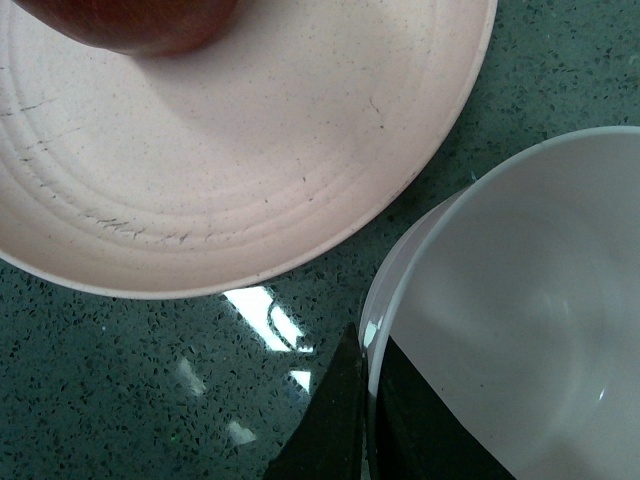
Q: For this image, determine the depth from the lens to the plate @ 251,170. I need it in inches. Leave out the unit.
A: 6.2
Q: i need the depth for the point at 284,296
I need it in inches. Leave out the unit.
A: 6.2
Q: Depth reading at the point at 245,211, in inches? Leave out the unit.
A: 6.0
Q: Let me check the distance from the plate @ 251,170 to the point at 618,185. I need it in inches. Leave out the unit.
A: 4.7
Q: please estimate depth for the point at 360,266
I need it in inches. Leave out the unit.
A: 6.2
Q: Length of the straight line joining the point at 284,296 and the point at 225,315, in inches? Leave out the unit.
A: 1.0
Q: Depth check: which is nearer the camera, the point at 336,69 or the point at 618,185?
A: point at 618,185
